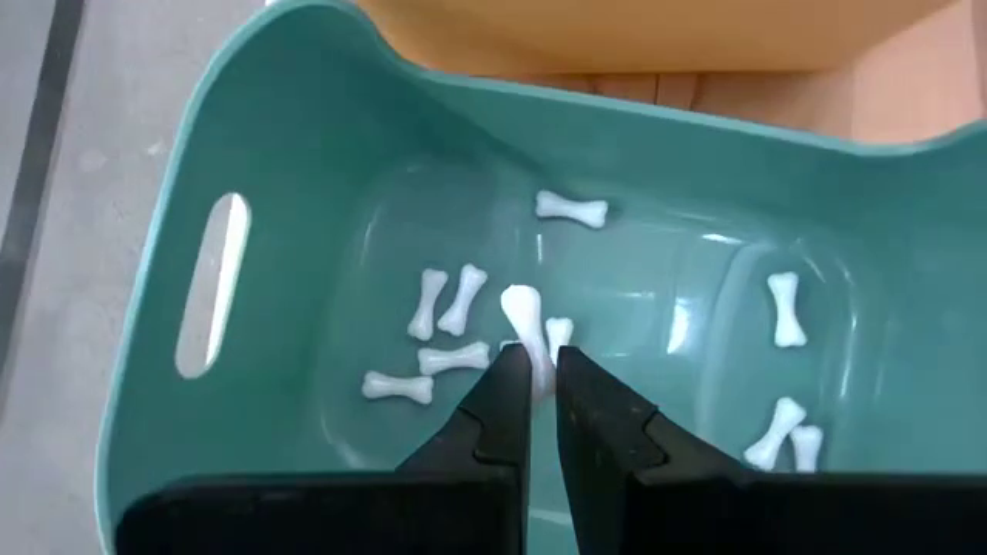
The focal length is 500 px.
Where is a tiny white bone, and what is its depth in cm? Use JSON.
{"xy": [434, 276], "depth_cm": 17.7}
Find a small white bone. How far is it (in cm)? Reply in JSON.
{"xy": [381, 386], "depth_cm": 17.6}
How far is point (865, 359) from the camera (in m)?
0.160
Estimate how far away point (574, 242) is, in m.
0.176
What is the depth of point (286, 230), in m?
0.149
